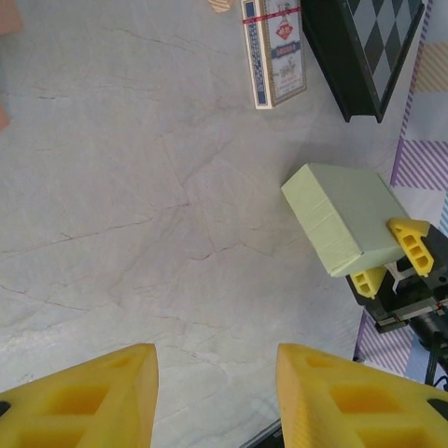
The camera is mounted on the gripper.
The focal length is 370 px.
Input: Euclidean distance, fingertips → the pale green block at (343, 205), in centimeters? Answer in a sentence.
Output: The gap between the jaw tips and the pale green block at (343, 205) is about 28.8cm.
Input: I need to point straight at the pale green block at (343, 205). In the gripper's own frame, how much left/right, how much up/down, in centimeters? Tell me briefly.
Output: Go 12.3cm right and 6.4cm down.
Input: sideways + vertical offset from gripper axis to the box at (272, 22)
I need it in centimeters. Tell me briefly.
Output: It's 4.6cm right and 9.0cm up in the gripper's frame.
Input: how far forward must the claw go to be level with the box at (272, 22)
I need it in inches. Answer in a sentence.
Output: In the pointing direction, the distance still to close between the jaws and the box at (272, 22) is 10.3in.
